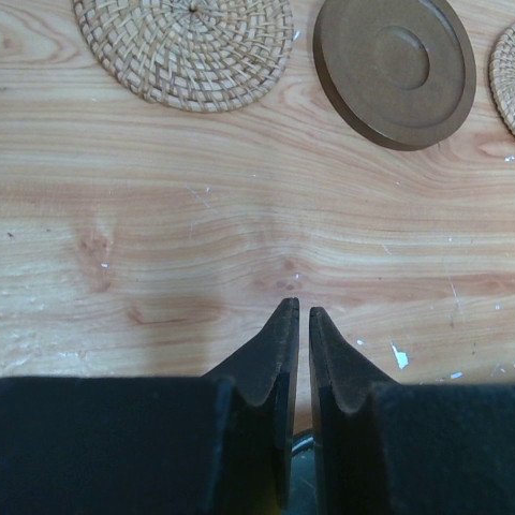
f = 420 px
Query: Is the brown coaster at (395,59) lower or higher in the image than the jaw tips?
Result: Higher
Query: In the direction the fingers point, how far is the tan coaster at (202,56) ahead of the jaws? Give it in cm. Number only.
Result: 12.8
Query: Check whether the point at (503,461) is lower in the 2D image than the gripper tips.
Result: Yep
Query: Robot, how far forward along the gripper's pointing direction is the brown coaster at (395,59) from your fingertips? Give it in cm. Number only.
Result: 17.3
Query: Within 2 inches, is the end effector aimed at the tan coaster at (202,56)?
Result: Nope
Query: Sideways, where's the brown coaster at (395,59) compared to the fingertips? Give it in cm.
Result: right 5.1
